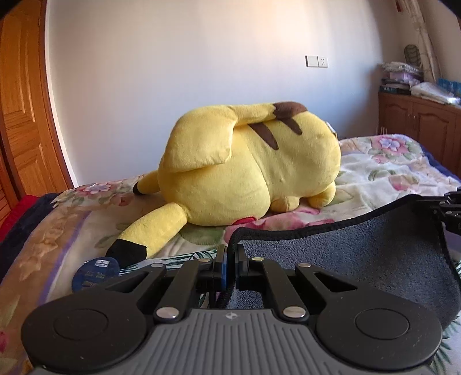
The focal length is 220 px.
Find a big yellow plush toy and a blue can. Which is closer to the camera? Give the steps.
Big yellow plush toy: pixel (245, 173), depth ≈ 37.3 cm
Blue can: pixel (95, 271), depth ≈ 20.4 cm
Comparison: 20.4 < 37.3
Closer to the camera: blue can
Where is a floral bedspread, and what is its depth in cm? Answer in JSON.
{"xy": [383, 167], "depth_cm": 54.1}
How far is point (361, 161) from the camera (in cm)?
59.0
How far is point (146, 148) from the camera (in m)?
1.336
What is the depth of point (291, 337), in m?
0.049
